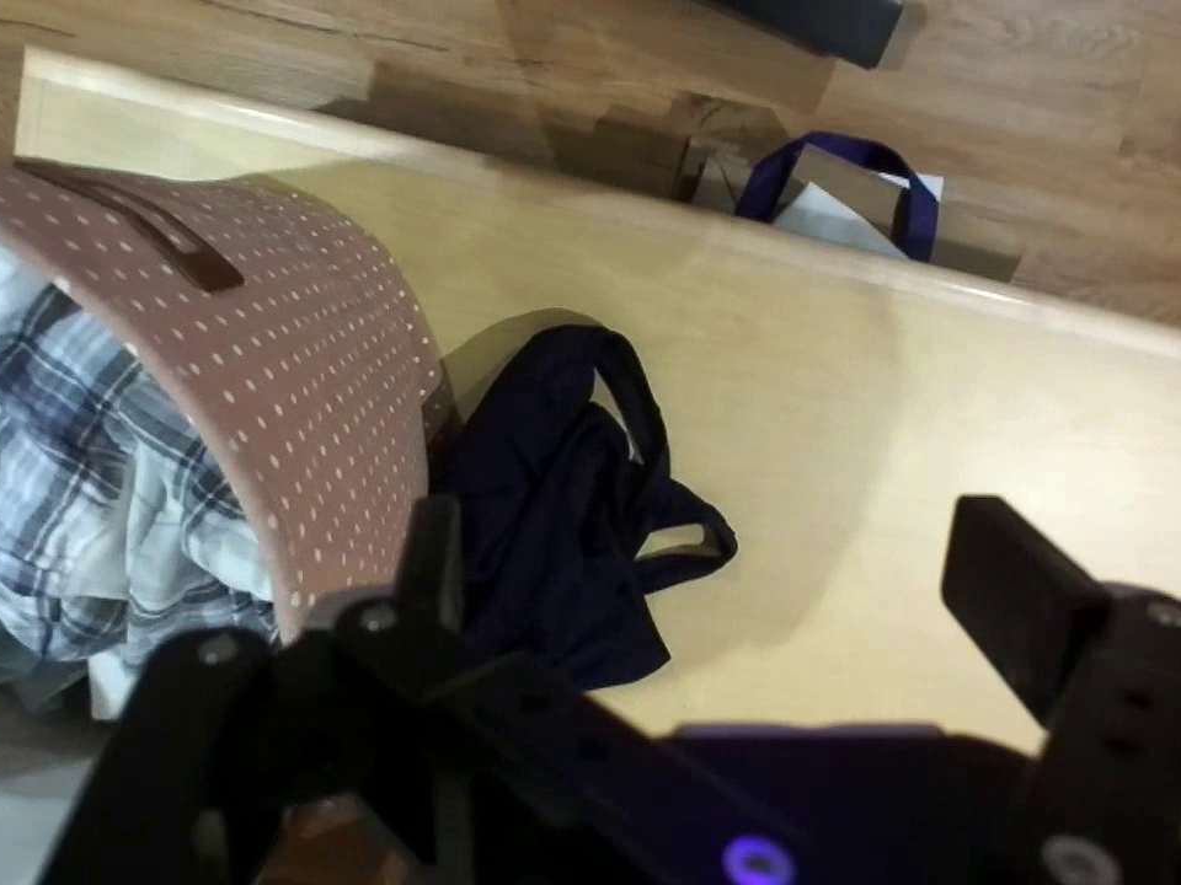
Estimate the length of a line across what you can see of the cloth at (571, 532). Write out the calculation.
True size ≈ 25.3 cm
Endpoints: (491, 386), (648, 673)
Size in pixels = sqrt((648 - 491)^2 + (673 - 386)^2) = 327 px
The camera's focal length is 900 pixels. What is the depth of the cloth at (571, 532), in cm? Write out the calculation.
Distance from the camera = focal length * true size / size in pixels = 900 * 25.3 / 327 = 69.6 cm
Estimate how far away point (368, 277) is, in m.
0.612
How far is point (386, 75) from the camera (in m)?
1.121
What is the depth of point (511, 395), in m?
0.663
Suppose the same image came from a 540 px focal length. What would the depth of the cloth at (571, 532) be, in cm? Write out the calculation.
Distance from the camera = focal length * true size / size in pixels = 540 * 25.3 / 327 = 41.8 cm
